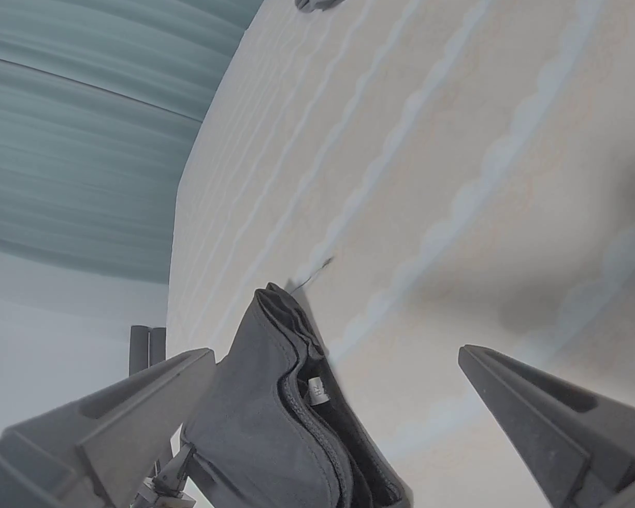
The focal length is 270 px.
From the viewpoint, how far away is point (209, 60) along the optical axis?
1.170 meters

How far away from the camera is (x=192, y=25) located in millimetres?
1001

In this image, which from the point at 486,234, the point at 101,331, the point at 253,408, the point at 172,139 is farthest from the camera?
the point at 101,331

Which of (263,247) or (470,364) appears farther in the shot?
(263,247)

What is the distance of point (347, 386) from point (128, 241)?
2326 millimetres

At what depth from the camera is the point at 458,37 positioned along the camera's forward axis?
0.135 m

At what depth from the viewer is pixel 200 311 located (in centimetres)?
51.8

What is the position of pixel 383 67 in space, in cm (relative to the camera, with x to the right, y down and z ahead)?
(5.6, -15.9, 19.3)

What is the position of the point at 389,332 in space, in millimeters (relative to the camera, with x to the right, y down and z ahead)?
(44, 50, 163)

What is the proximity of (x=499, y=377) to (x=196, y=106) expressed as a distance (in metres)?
1.729

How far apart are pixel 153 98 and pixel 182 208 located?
2.629 feet

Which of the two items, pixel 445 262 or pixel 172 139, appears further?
pixel 172 139

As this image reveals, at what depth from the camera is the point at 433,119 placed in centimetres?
15.1

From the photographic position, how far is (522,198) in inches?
4.21

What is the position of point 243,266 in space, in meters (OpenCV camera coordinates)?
(-0.101, 0.018, 0.363)

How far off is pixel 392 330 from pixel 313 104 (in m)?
0.252

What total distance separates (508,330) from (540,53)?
0.148 m

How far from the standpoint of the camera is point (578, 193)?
0.085 meters

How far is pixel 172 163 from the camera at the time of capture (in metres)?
1.569

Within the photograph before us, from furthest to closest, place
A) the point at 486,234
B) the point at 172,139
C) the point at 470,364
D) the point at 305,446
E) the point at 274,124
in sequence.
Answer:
the point at 172,139 > the point at 274,124 > the point at 305,446 > the point at 486,234 > the point at 470,364

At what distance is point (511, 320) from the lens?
10.7 centimetres

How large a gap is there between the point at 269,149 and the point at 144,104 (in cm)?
143.7

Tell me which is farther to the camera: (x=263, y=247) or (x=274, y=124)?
(x=274, y=124)
